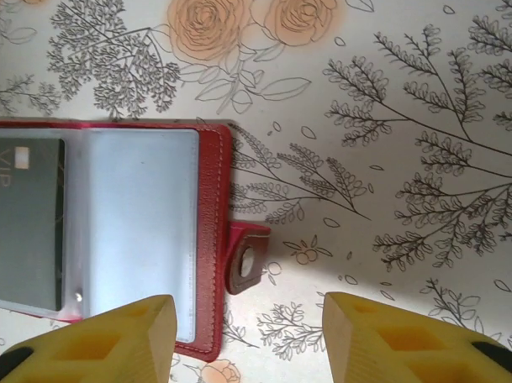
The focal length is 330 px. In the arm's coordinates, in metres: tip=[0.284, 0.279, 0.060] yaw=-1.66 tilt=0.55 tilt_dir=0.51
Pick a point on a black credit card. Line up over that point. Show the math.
Black credit card: at (21, 196)
Going straight down, the gripper lands at: (284, 269)
Offset right in the image ≈ -0.132 m
Offset up in the image ≈ 0.031 m
Image right, in the arm's axes = (cos(yaw), sin(yaw)) = (cos(-1.66), sin(-1.66)) = (-0.089, -0.996)
Image up, in the arm's axes = (-sin(yaw), cos(yaw)) = (0.996, -0.089)
Move = offset right * image right + offset up * image up = -0.132 * (-0.089, -0.996) + 0.031 * (0.996, -0.089) = (0.043, 0.129) m
Goal = tip + move = (0.284, 0.279) + (0.043, 0.129) = (0.327, 0.408) m
Length of the move = sqrt(0.043^2 + 0.129^2) = 0.136 m
Lined up to begin with (within 0.02 m)? 0.136 >= 0.02, so no
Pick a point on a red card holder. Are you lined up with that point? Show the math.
Red card holder: at (213, 275)
Going straight down, the gripper lands at: (284, 269)
Offset right in the image ≈ -0.030 m
Offset up in the image ≈ -0.004 m
Image right, in the arm's axes = (cos(yaw), sin(yaw)) = (cos(-1.66), sin(-1.66)) = (-0.089, -0.996)
Image up, in the arm's axes = (-sin(yaw), cos(yaw)) = (0.996, -0.089)
Move = offset right * image right + offset up * image up = -0.030 * (-0.089, -0.996) + (-0.004) * (0.996, -0.089) = (-0.001, 0.030) m
Goal = tip + move = (0.284, 0.279) + (-0.001, 0.030) = (0.283, 0.309) m
Length of the move = sqrt((-0.001)^2 + 0.030^2) = 0.030 m
Lined up (within 0.02 m)? 0.030 >= 0.02, so no
